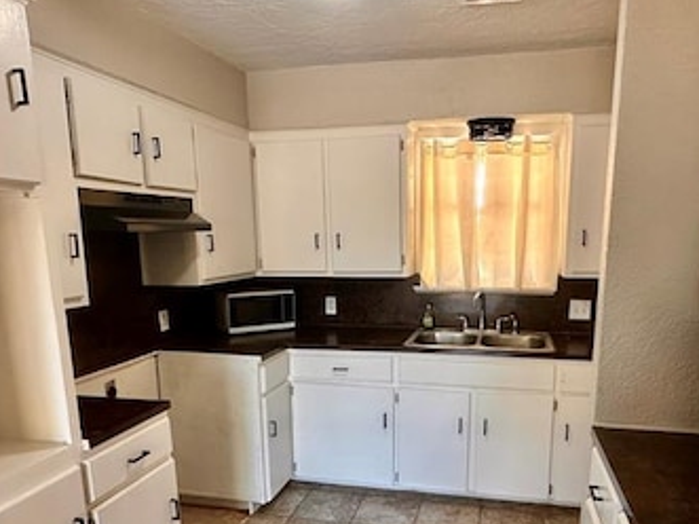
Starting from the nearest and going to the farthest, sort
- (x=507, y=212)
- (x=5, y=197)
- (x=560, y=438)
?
(x=5, y=197)
(x=560, y=438)
(x=507, y=212)

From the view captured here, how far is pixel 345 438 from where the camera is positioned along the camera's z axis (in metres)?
3.13

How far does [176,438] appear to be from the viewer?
303 cm

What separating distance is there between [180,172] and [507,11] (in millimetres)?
1707

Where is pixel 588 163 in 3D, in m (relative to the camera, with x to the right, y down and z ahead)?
(1.29, -0.50, 2.99)

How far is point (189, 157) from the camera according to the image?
2924mm

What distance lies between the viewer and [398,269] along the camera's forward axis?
10.8 feet

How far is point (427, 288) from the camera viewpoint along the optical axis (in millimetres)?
3472

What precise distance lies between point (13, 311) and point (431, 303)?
7.87 feet

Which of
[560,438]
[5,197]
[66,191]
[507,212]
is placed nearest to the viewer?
[5,197]

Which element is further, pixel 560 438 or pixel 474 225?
pixel 474 225

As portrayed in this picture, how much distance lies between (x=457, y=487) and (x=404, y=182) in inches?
70.4

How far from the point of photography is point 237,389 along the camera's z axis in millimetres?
2924

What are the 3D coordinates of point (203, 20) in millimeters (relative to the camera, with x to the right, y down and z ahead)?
(-655, -1073, 2789)

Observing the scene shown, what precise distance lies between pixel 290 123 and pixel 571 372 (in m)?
2.20

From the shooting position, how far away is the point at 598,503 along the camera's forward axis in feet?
4.94

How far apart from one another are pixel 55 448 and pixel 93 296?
49.0 inches

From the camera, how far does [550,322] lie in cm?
330

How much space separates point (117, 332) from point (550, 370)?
89.3 inches

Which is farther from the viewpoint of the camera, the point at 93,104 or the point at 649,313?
the point at 93,104

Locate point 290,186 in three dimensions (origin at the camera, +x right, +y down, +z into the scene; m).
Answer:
(-0.34, -0.42, 3.48)

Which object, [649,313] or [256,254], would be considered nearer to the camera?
[649,313]

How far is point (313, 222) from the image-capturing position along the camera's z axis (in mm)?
3436
